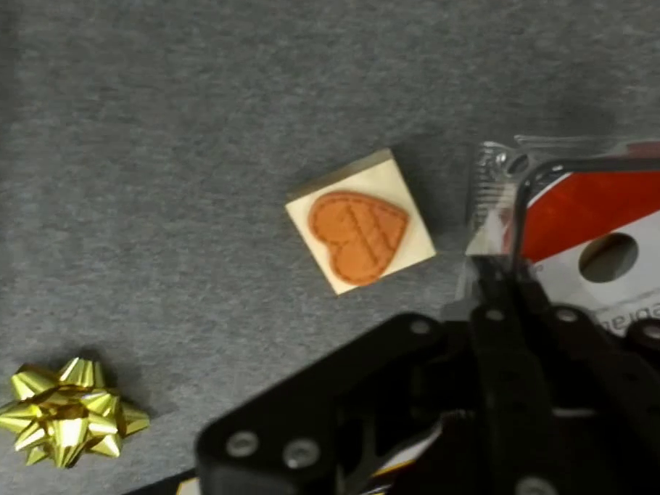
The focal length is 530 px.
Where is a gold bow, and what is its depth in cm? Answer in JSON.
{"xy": [71, 414], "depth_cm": 26.8}
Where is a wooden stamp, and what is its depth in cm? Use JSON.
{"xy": [361, 222], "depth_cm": 23.0}
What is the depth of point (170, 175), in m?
0.237
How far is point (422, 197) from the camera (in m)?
0.253
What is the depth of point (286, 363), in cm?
29.1
